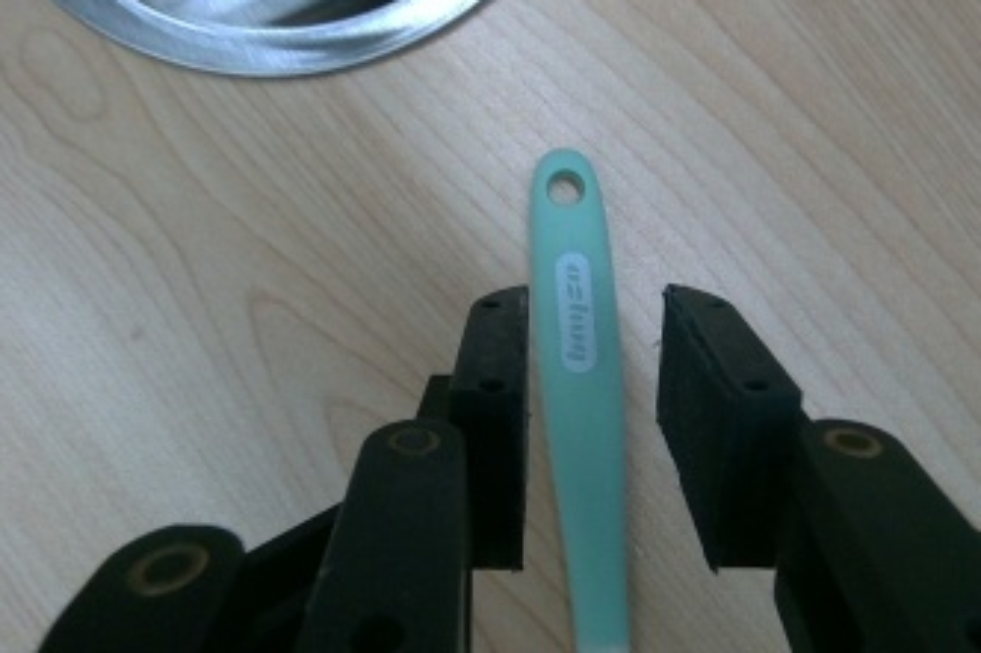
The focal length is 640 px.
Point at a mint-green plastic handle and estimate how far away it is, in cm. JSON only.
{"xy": [571, 261], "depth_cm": 13.3}
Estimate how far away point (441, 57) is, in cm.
14.1
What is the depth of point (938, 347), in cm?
14.0
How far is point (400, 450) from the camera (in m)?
0.070
